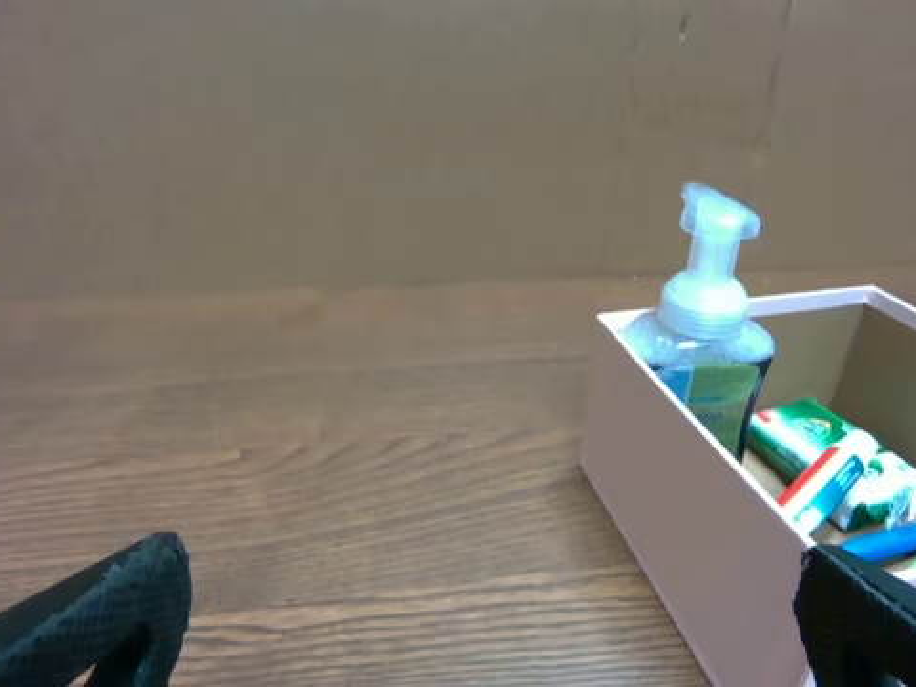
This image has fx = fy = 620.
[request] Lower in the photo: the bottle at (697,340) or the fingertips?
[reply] the fingertips
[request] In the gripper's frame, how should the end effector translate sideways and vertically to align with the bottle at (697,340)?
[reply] right 9.8 cm; down 5.9 cm
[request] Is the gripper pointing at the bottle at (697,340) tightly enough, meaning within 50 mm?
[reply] no
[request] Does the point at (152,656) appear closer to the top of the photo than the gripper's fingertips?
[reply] no
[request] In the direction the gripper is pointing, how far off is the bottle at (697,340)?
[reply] about 20.3 cm
